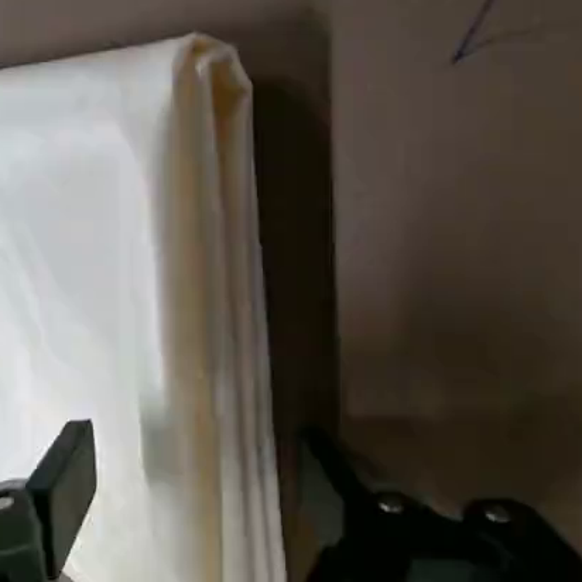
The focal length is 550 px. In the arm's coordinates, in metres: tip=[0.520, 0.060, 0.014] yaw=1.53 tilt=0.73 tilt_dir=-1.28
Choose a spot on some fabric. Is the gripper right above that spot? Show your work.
Fabric: at (20, 250)
Where the gripper would land: (200, 436)
Gap right in the picture: about -0.082 m
Gap up in the picture: about 0.039 m
Picture right, in the arm's axes = (cos(yaw), sin(yaw)) = (cos(1.53), sin(1.53)) = (0.041, 0.999)
Picture up, in the arm's axes = (-sin(yaw), cos(yaw)) = (-0.999, 0.041)
Move = gap right * picture right + gap up * picture up = -0.082 * (0.041, 0.999) + 0.039 * (-0.999, 0.041) = (-0.042, -0.080) m
Target = tip + move = (0.520, 0.060) + (-0.042, -0.080) = (0.478, -0.020) m
Distance to move = sqrt((-0.042)^2 + (-0.080)^2) = 0.090 m
Lined up (within 0.02 m)? 0.090 >= 0.02, so no
